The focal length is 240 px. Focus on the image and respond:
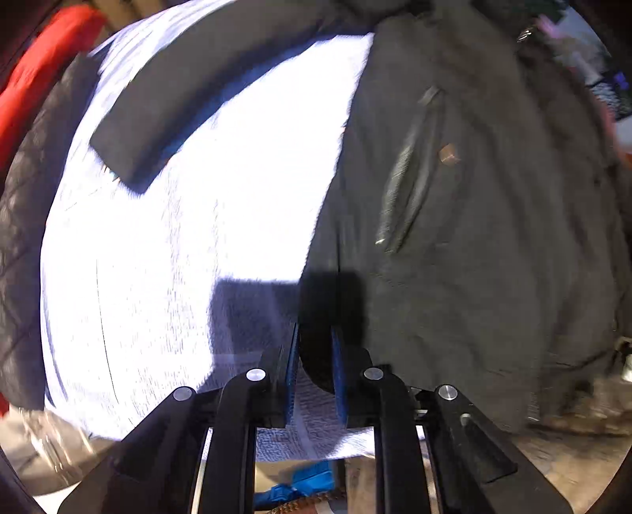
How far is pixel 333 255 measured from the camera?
0.503 feet

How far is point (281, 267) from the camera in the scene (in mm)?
151

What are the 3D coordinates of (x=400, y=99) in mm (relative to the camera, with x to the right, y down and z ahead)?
(75, -145, 165)

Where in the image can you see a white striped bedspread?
(178, 237)

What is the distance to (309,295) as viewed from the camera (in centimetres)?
14.7

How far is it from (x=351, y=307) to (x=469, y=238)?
0.098 m

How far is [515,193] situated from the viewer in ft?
0.468

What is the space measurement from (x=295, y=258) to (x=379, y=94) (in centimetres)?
16.4

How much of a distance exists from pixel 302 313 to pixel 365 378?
7.6cm

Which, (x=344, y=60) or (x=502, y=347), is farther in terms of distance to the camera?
(x=344, y=60)

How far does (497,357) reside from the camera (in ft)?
0.424

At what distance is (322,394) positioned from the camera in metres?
0.129

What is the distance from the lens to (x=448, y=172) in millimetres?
153

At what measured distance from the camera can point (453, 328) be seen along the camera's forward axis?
0.451 feet

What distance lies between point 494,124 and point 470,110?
0.092ft

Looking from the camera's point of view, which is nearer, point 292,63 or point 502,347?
point 502,347

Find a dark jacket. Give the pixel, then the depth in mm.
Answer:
[454,206], 150 mm

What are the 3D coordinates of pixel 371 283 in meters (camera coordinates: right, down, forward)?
(0.035, 0.012, 0.148)
